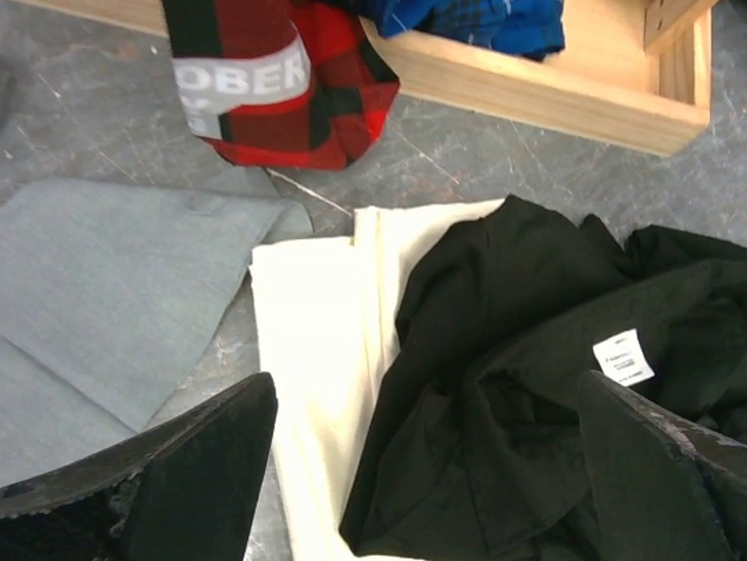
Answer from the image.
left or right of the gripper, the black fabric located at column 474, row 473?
right
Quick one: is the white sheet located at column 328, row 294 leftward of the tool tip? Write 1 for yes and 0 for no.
1
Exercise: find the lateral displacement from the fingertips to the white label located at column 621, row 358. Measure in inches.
right by 4.8 in
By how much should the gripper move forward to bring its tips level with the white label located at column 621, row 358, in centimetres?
11.3 cm
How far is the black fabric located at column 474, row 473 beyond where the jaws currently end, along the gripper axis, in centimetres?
5.2 cm
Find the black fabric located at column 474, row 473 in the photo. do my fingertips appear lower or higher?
higher
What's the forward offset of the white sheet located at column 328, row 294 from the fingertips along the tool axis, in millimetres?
163 mm
